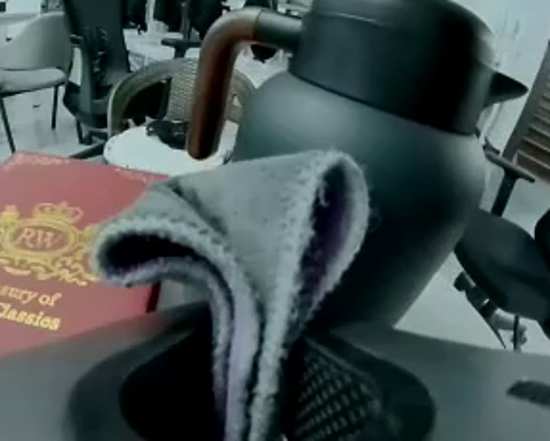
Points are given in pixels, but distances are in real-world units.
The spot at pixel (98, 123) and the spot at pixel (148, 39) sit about 51.0 centimeters from each other.
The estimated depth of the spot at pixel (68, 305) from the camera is 13.3 centimeters.
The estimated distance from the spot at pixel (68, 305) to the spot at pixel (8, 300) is 3.6 centimeters.
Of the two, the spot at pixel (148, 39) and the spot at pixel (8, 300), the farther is the spot at pixel (148, 39).
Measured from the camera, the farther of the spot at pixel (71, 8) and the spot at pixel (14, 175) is the spot at pixel (71, 8).
